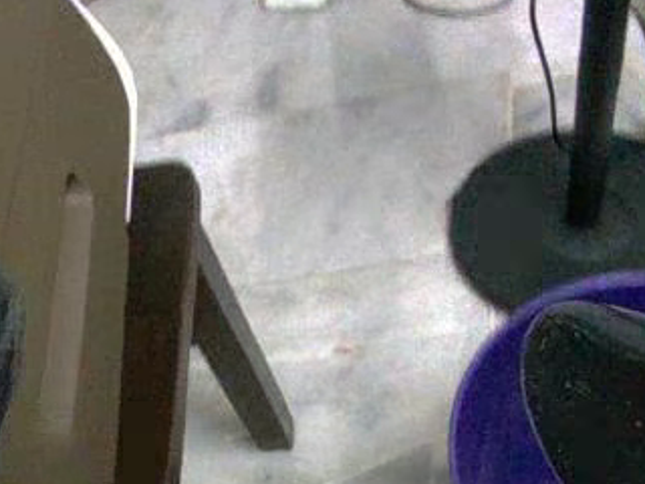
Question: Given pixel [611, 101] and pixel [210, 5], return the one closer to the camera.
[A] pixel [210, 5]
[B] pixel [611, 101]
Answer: B

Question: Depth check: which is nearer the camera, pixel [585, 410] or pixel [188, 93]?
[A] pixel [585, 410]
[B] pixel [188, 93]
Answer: A

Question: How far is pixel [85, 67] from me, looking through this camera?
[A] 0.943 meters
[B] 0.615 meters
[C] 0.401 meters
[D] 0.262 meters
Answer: C

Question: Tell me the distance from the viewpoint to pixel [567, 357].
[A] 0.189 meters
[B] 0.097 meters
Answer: B

